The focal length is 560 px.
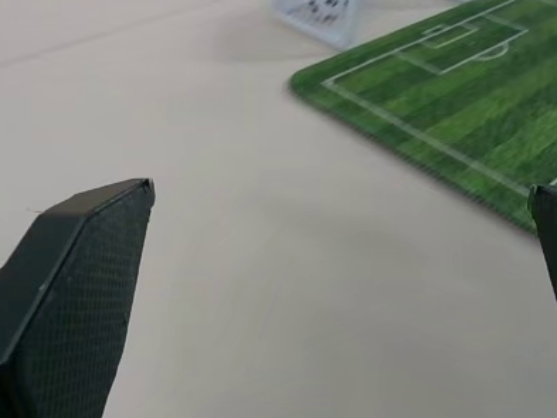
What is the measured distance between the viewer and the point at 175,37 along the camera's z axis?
295mm

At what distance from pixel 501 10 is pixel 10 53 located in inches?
10.52

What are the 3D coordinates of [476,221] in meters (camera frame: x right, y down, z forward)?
(0.065, 0.004, 0.182)

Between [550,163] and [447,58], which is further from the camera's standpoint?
[447,58]

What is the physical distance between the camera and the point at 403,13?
311mm

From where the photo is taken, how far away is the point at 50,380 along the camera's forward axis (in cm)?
6.6

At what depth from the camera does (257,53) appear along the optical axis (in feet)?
0.92

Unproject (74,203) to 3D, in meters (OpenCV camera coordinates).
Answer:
(-0.030, -0.001, 0.084)

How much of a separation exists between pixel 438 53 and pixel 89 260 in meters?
0.24

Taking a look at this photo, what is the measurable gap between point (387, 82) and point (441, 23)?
0.248 feet

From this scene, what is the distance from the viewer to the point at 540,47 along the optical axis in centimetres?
27.1

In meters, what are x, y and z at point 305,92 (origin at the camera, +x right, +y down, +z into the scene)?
(0.012, -0.052, 0.244)

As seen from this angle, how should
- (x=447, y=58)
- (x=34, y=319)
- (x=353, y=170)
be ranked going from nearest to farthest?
(x=34, y=319) < (x=353, y=170) < (x=447, y=58)

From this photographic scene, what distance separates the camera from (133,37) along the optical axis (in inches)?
11.68

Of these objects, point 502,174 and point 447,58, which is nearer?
point 502,174

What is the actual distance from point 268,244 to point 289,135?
0.06m

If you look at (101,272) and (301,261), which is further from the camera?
(301,261)

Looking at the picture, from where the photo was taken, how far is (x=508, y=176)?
7.66 inches

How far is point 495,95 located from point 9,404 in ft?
0.74

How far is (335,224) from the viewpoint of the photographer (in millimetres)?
184

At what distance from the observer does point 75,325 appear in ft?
0.23

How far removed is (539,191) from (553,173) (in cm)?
11.0

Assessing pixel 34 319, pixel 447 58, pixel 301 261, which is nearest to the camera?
pixel 34 319
